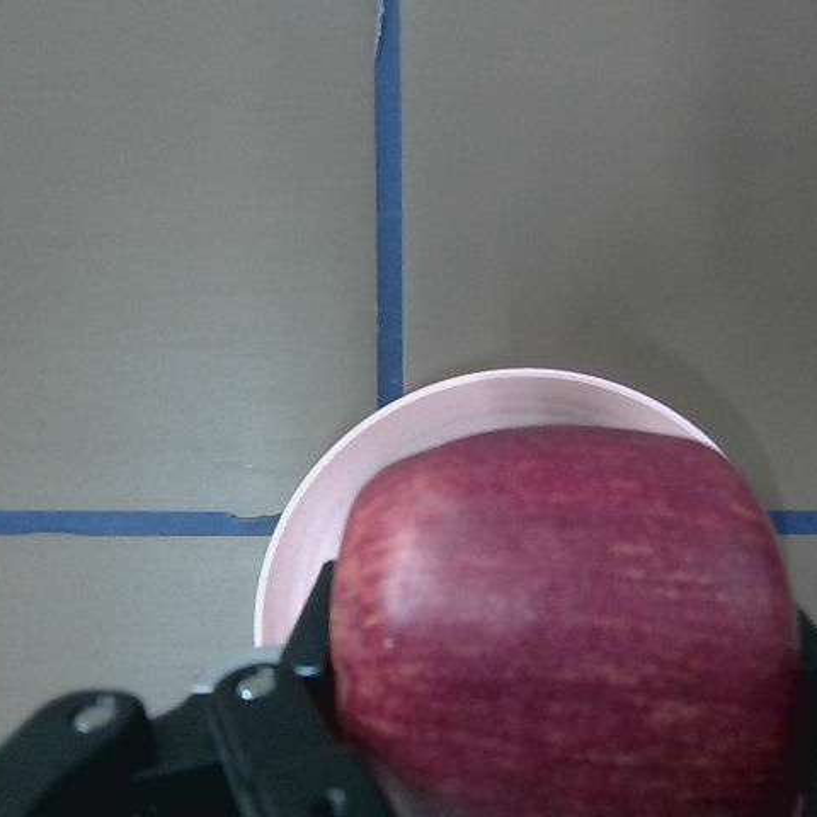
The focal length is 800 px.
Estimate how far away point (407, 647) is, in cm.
10.7
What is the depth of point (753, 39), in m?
0.295
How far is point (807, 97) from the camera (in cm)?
29.7
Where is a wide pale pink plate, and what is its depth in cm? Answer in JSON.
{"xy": [506, 399], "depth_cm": 28.8}
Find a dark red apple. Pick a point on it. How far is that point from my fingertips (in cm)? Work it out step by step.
Where the fingertips would meet: pixel (540, 599), depth: about 15.9 cm
Dark red apple: pixel (562, 611), depth: about 10.6 cm
Forward = object depth - fingertip depth = 10.6 - 15.9 = -5.3 cm
Right of the fingertips: about -0.1 cm
Down from the fingertips: about -1.1 cm
Distance = sqrt(forward^2 + right^2 + down^2) = sqrt((-5.3)^2 + (-0.1)^2 + (-1.1)^2) = 5.4 cm
